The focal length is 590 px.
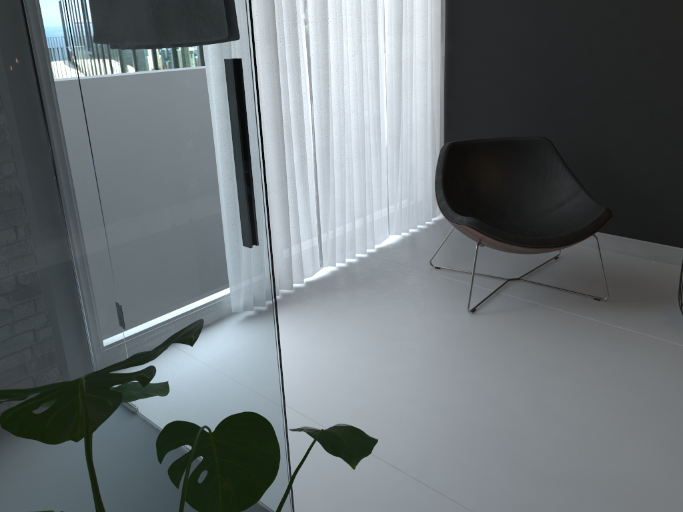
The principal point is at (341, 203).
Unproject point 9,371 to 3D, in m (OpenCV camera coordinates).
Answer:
(-0.56, 0.28, 0.99)

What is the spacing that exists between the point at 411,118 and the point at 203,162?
2526mm

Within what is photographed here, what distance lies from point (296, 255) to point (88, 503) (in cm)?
199

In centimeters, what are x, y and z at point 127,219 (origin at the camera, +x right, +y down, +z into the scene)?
(-40, 3, 110)

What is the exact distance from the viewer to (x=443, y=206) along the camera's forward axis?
9.52ft

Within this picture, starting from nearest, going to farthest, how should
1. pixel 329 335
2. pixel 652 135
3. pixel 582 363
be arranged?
1. pixel 582 363
2. pixel 329 335
3. pixel 652 135

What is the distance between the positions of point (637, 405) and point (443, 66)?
7.84 feet

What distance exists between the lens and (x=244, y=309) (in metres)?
1.36

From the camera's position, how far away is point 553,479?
1760 millimetres

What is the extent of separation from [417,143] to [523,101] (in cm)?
69

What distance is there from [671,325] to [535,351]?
2.16ft

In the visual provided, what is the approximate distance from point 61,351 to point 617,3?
3.06 meters

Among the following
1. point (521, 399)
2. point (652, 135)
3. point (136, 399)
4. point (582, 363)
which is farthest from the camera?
point (652, 135)

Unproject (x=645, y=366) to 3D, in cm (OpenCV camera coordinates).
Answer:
(119, 63, 229)

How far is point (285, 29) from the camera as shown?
2.79 m

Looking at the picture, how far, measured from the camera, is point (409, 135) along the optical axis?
362 cm

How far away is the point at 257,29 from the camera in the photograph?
2.64 meters

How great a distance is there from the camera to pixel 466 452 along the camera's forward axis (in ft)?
6.19

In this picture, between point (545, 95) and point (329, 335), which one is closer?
point (329, 335)

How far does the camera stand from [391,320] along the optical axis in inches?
108

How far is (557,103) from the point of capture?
3.39 m

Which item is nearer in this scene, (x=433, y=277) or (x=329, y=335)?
(x=329, y=335)

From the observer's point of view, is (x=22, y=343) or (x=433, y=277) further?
(x=433, y=277)
